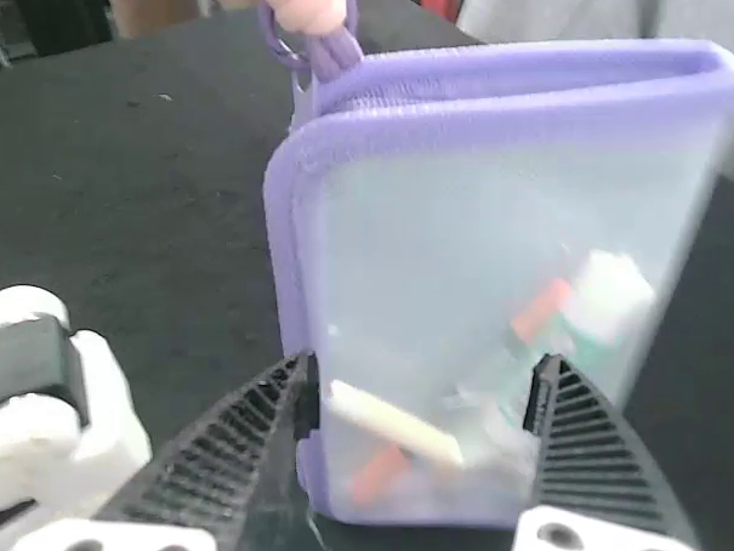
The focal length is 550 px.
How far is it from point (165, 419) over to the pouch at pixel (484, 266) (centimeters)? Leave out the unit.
22.3
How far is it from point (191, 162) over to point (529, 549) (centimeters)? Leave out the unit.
46.0
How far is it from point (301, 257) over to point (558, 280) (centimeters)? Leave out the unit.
8.2
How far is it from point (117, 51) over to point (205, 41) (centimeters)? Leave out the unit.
9.8
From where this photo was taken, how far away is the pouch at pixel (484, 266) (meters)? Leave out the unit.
0.173
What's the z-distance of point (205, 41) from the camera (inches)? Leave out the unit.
24.8
